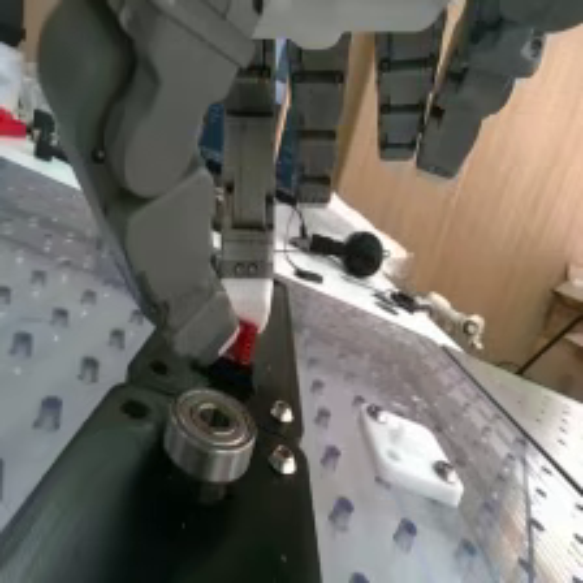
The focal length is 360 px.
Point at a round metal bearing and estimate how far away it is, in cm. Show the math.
Pixel: (212, 435)
Edge pixels: (168, 424), (253, 448)
Size in the image = √((253 - 168)² + (448 - 424)²) = 88 px
Real size ≈ 2.2 cm
Depth = focal length × real size / size in the image = 360 × 2.2 / 88 = 9.0 cm
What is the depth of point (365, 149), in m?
2.44
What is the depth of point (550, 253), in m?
2.78
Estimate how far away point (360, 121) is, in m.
2.40
